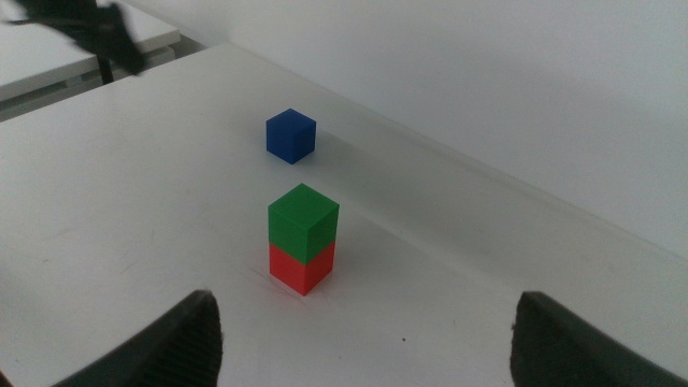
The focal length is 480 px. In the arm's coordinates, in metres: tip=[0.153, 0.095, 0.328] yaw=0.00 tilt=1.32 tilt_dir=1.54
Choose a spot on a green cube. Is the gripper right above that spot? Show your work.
Green cube: at (304, 213)
Spot straight below the gripper: below the picture
Error right in the picture ≈ -0.024 m
Error up in the picture ≈ 0.297 m
Picture right, in the arm's axes = (cos(yaw), sin(yaw)) = (cos(0.00), sin(0.00)) = (1.000, 0.000)
Picture up, in the arm's axes = (-sin(yaw), cos(yaw)) = (0.000, 1.000)
Move = error right · picture right + error up · picture up = -0.024 · (1.000, 0.000) + 0.297 · (0.000, 1.000) = (-0.024, 0.297) m
New position = tip + move = (0.153, 0.095) + (-0.024, 0.297) = (0.129, 0.392) m
Distance to move = √((-0.024)² + 0.297²) = 0.298 m
Lined up (within 0.02 m)? 0.298 ≥ 0.02, so no
